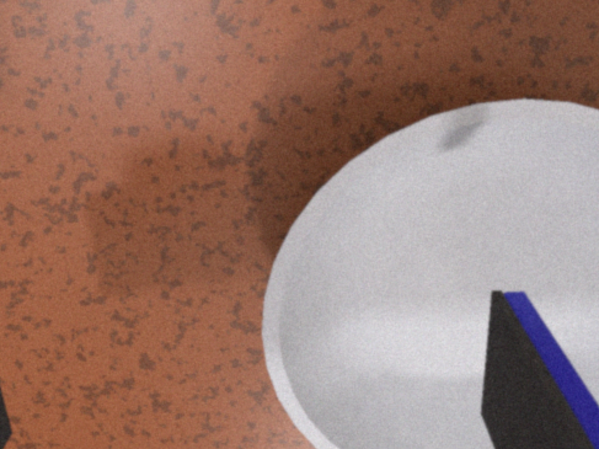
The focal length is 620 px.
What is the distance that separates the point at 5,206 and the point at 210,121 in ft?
0.144

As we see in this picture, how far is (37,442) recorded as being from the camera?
0.479 ft

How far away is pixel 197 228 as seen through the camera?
0.124 m

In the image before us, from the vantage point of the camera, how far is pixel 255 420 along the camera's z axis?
0.145m

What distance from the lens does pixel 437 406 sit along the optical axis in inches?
5.35

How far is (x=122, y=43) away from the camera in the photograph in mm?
108

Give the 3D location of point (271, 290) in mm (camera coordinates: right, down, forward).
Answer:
(-5, 11, 109)

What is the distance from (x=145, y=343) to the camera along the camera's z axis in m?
0.135

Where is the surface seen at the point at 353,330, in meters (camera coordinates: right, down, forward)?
(0.011, 0.022, 0.129)

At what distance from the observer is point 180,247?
0.412 feet

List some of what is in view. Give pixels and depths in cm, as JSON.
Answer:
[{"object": "bowl", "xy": [466, 233], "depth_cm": 12.1}]

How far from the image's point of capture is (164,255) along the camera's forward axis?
0.126m
